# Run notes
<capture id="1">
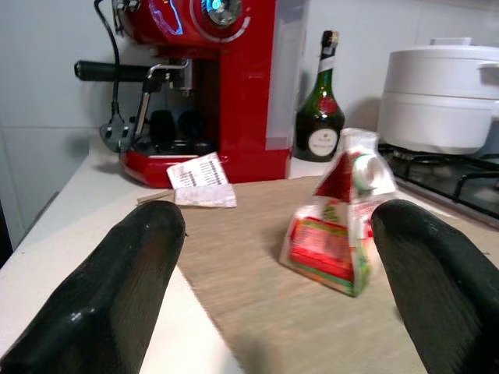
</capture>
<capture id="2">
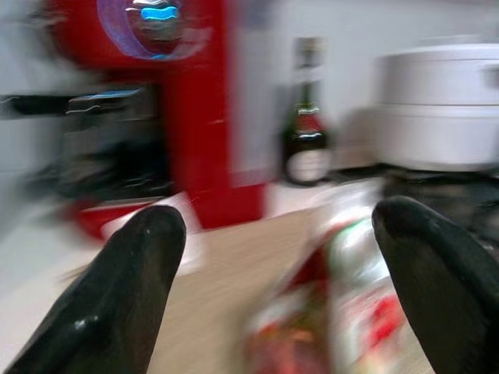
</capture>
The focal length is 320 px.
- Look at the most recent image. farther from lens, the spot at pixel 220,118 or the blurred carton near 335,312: The spot at pixel 220,118.
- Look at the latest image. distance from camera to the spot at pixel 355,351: 167 mm.
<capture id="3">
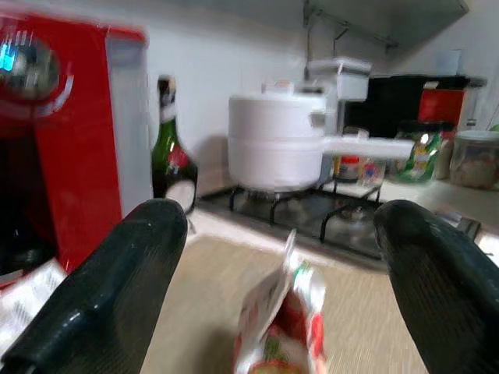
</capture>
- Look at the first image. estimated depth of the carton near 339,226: 244 mm.
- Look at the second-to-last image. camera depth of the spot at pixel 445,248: 68 mm.
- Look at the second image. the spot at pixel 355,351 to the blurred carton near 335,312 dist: 26 mm.
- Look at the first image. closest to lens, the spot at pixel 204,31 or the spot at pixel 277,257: The spot at pixel 277,257.
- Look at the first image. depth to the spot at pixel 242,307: 229 mm.
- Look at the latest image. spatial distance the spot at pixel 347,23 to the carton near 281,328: 1173 mm.
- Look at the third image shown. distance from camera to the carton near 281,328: 197 mm.
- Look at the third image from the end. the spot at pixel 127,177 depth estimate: 482 mm.
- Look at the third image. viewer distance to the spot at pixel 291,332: 194 mm.
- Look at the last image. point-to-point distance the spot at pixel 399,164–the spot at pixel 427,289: 855 mm.
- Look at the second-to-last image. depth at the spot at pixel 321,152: 545 mm.
